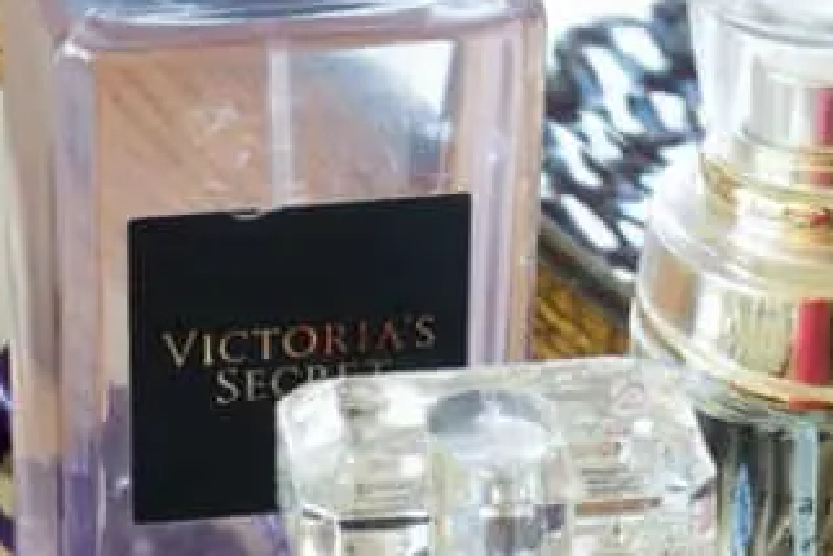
camera-to-clear plastic cap at pixel (x=495, y=490) distance: 56.6 cm
